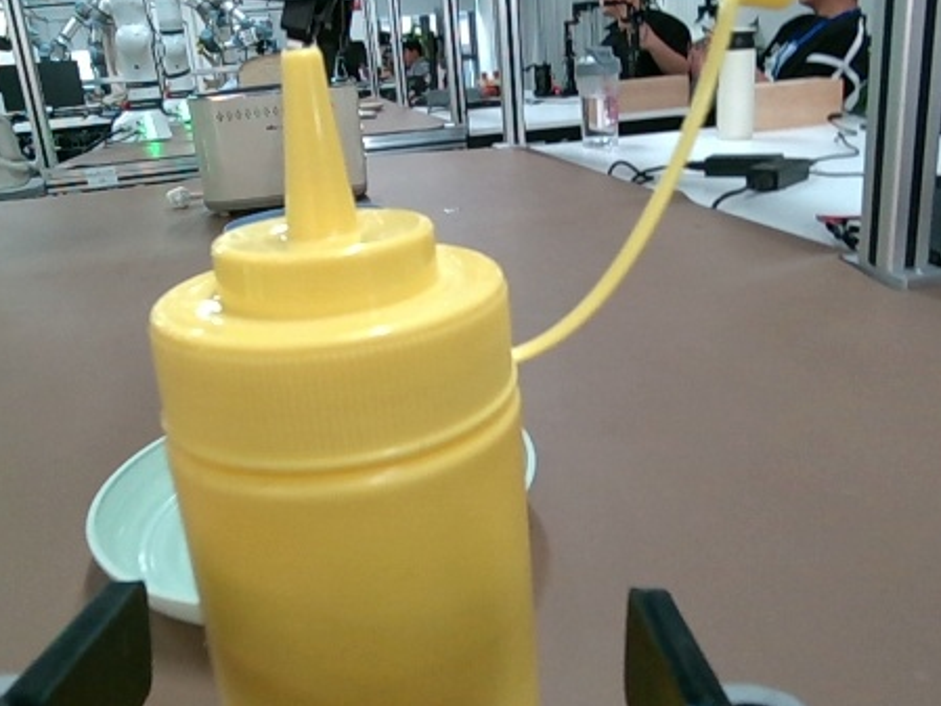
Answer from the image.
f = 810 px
Q1. Imagine arms parked at each side of the frame. Which arm, left or right, would need to stretch less to reach the plate at (135,526)?
A1. Left.

Q2. Imagine wiping the image blank with a sideways stroke beginning at the right border. Does the plate at (135,526) vanish ahead of the centre point?
A2. No.

